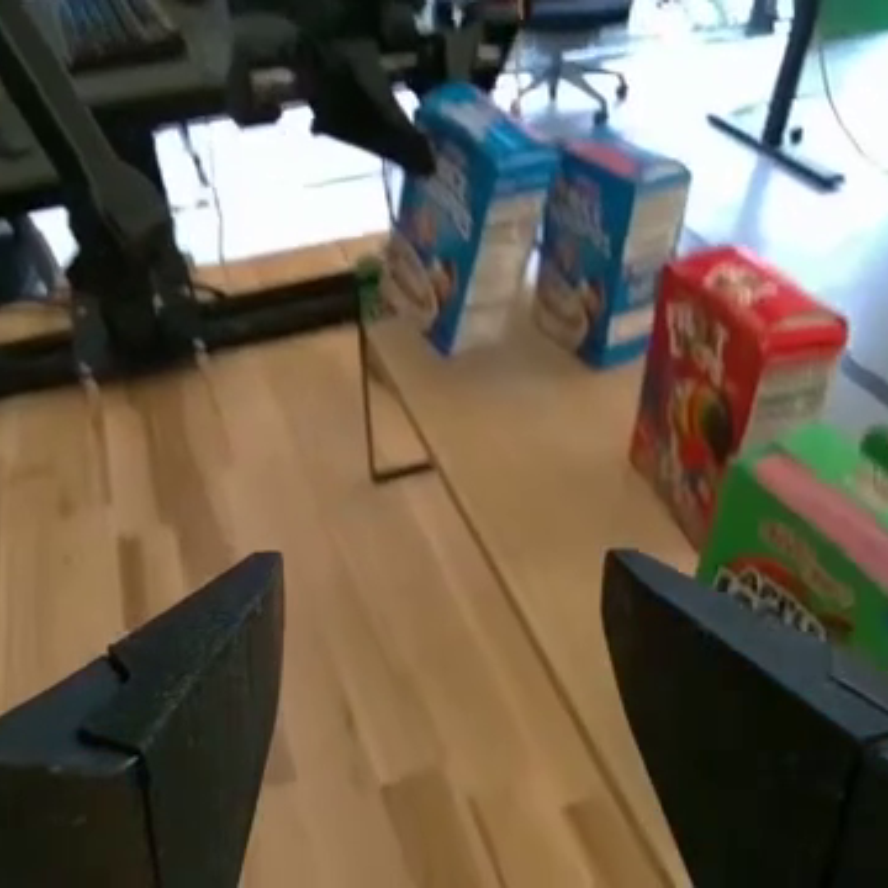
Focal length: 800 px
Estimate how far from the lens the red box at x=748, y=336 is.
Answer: 12.3 in.
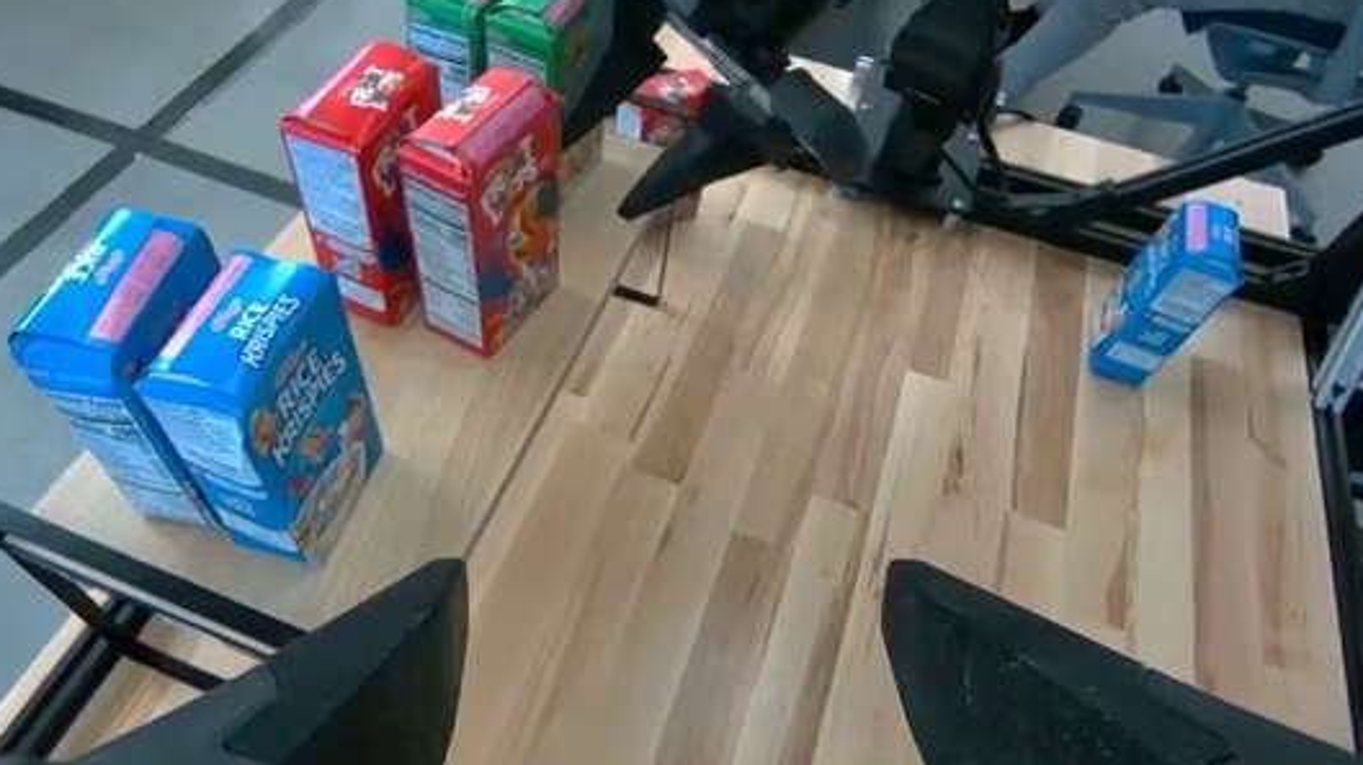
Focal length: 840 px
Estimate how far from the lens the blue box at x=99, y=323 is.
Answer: 11.5 in.
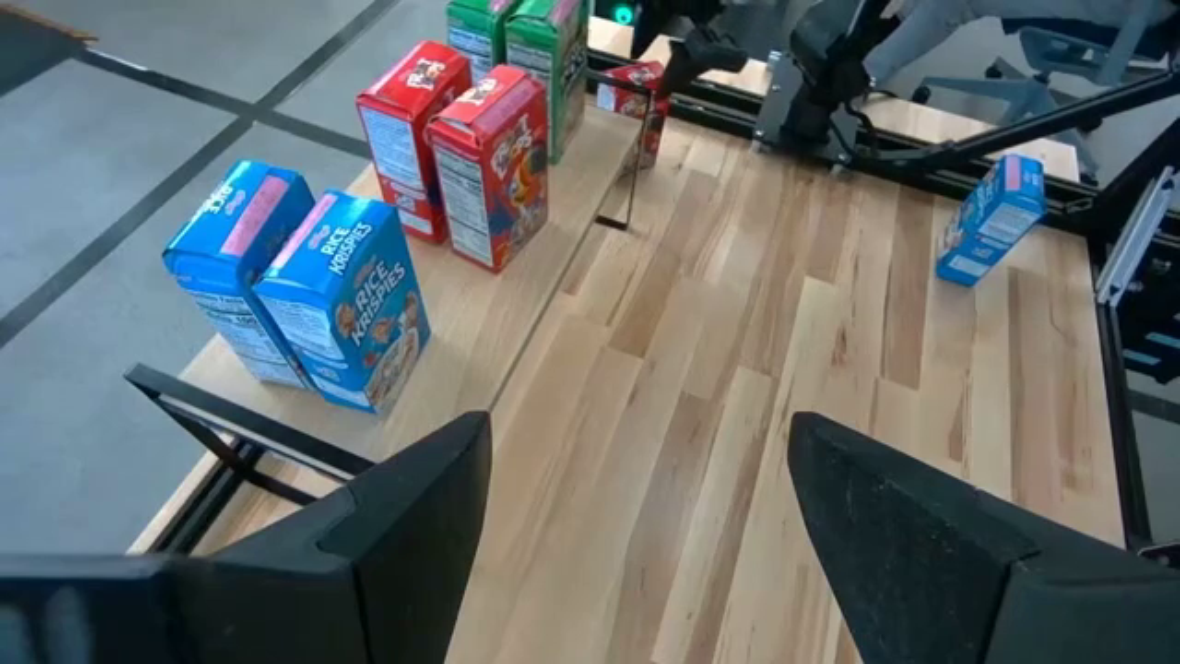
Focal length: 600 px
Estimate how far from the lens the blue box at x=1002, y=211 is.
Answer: 23.0 in.
